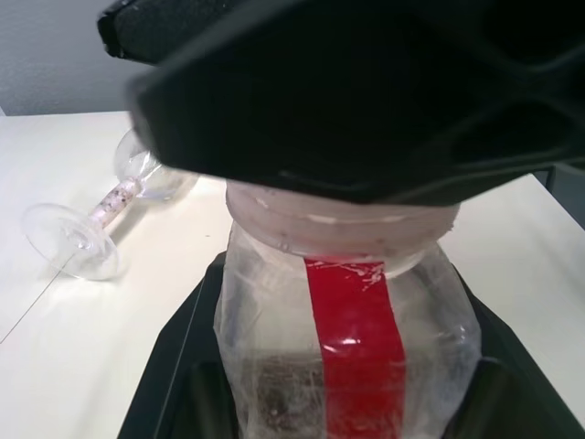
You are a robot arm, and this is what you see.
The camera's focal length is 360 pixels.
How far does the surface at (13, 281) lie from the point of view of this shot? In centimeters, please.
26.9 cm
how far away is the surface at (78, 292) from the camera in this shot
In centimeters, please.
25.3 cm
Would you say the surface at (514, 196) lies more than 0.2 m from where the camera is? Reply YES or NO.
YES
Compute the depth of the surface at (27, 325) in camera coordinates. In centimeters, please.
23.4 cm
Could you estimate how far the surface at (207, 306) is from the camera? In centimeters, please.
6.7 cm
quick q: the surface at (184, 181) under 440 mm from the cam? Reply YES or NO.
YES
